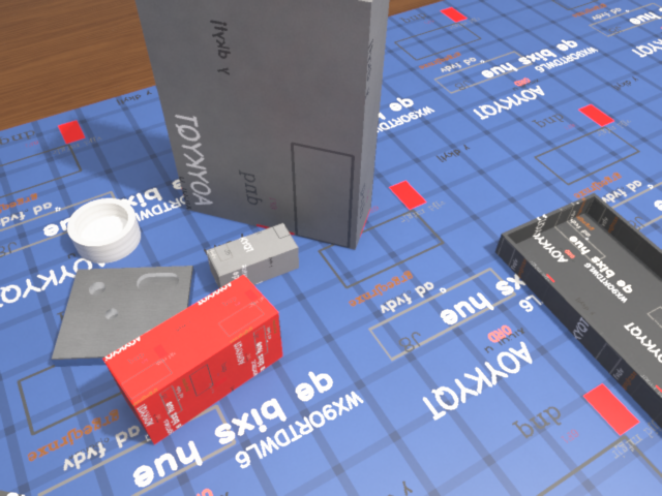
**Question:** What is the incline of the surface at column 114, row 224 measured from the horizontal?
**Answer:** 0 degrees

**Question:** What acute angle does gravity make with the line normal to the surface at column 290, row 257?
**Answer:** 90 degrees

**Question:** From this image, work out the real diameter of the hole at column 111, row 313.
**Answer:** 0.3 inches

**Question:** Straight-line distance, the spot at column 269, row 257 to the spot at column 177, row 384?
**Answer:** 4.1 inches

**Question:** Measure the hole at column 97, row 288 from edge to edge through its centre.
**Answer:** 0.4 inches

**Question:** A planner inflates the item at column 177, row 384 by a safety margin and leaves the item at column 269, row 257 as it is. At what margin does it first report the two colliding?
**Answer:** 0.9 inches

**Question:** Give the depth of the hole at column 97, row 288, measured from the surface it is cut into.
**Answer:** 0.3 inches

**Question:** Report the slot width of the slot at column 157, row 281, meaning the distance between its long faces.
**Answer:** 0.5 inches

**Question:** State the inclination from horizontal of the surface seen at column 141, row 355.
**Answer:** 0 degrees

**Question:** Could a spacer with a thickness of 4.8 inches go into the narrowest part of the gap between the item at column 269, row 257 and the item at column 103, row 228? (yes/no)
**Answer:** No

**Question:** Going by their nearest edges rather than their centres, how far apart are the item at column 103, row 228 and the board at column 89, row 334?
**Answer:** 0.4 inches

